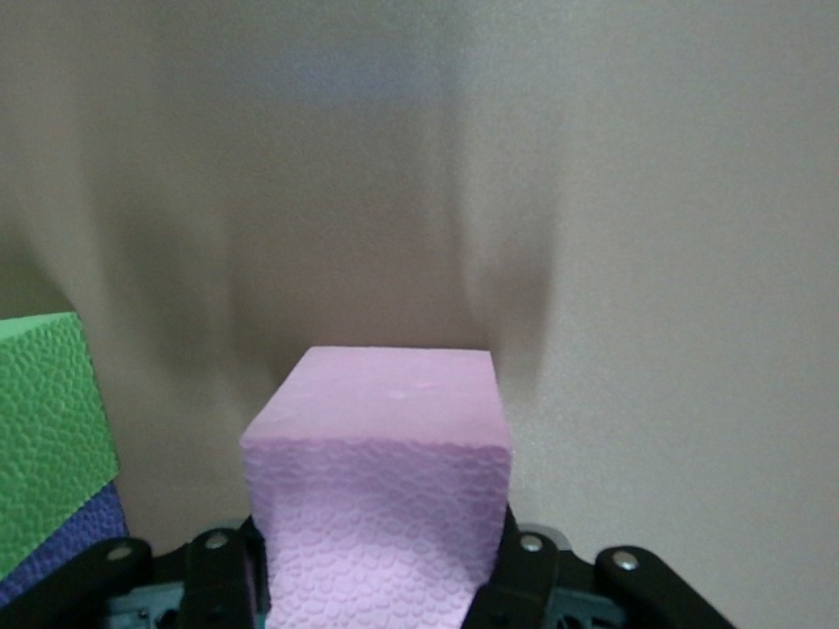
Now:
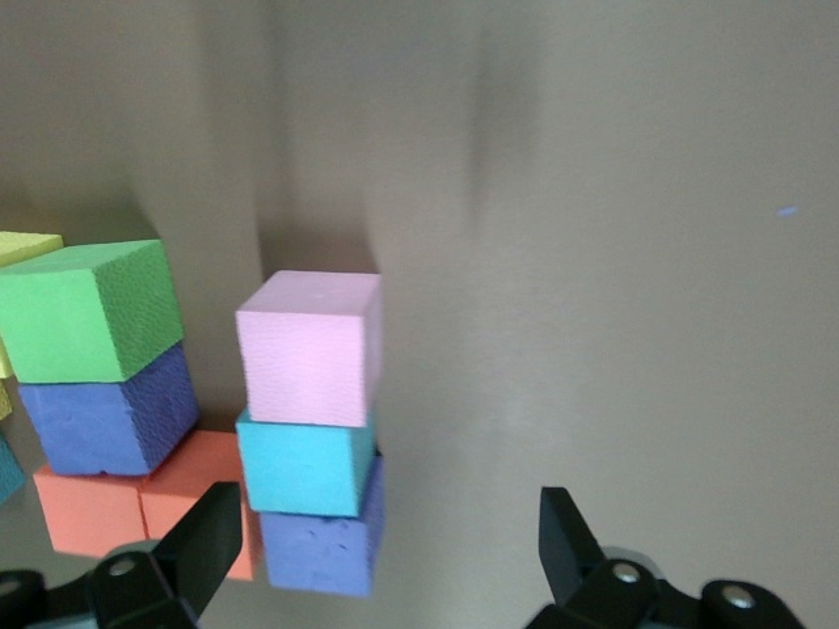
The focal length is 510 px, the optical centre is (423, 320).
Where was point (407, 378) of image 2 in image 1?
hidden
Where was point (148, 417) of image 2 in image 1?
out of view
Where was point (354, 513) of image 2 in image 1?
out of view
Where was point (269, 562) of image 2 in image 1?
out of view
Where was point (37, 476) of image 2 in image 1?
out of view
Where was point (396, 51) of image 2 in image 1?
out of view
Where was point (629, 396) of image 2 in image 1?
out of view
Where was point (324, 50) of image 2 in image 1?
out of view
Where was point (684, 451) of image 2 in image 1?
out of view
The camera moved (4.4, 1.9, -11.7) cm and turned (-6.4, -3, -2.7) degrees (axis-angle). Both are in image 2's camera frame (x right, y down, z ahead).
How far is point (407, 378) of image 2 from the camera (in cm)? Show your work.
Match in image 1: hidden, so can't triangulate
Estimated depth ~ 31.1 cm
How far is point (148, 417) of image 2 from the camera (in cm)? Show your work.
Match in image 1: out of view, so can't triangulate
Estimated depth ~ 28.3 cm
